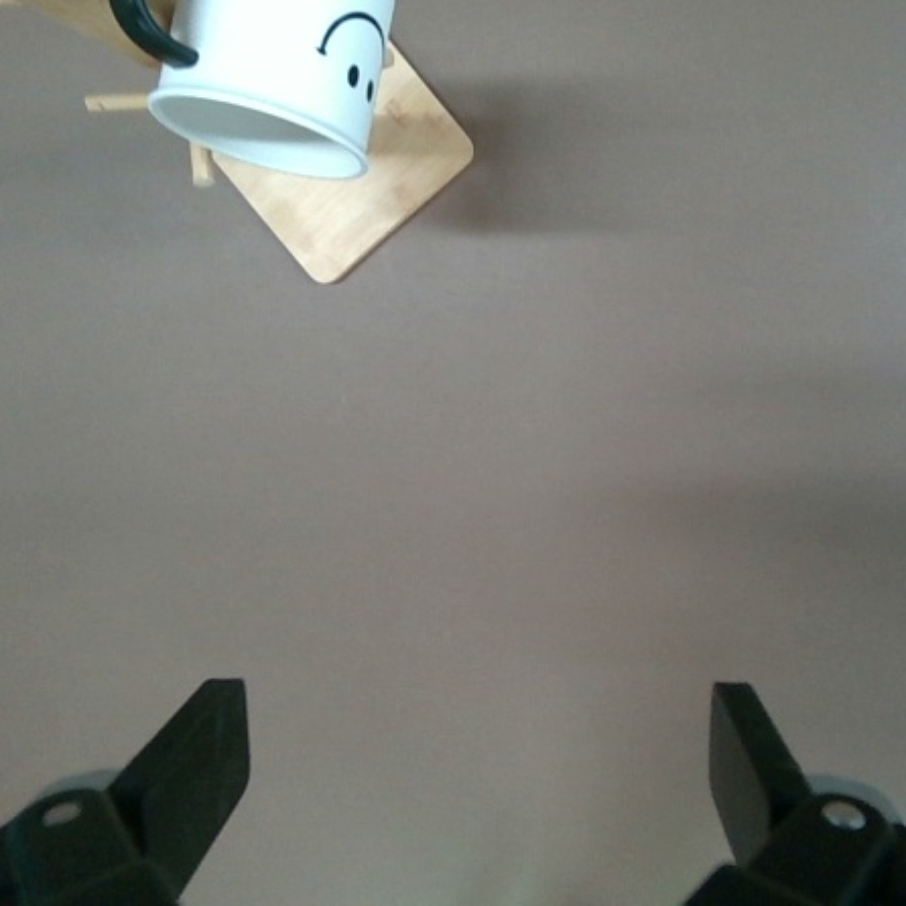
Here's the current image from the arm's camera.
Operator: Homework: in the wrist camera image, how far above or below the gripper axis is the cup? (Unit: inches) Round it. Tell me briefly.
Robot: 8 in up in the tool frame.
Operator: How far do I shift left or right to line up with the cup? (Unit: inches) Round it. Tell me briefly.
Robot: Around 4 in to the left.
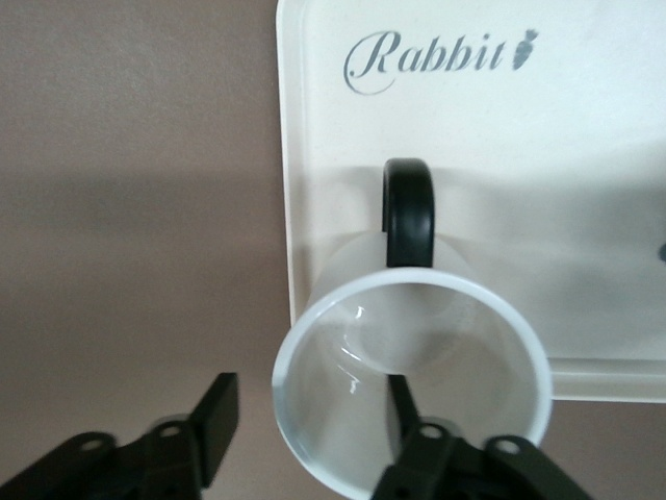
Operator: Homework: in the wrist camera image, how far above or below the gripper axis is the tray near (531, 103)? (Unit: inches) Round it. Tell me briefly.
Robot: 5 in up in the tool frame.
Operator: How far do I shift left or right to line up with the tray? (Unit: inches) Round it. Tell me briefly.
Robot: Around 4 in to the right.
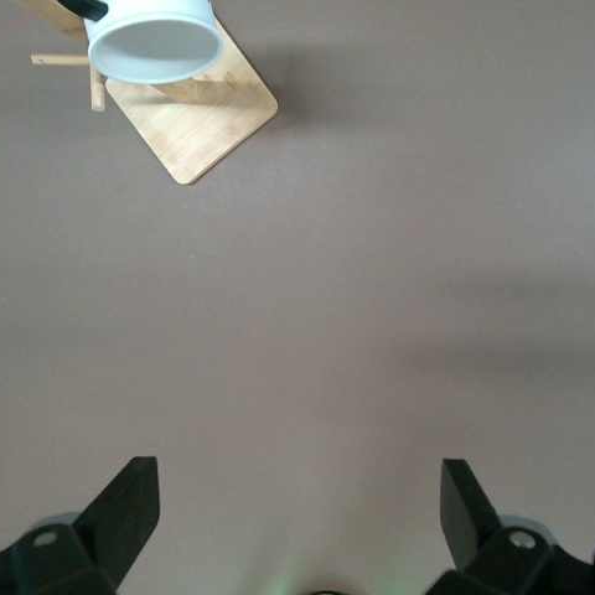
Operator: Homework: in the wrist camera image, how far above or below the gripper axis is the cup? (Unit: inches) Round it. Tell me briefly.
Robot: 9 in up in the tool frame.
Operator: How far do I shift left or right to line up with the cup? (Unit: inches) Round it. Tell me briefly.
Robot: Around 5 in to the left.
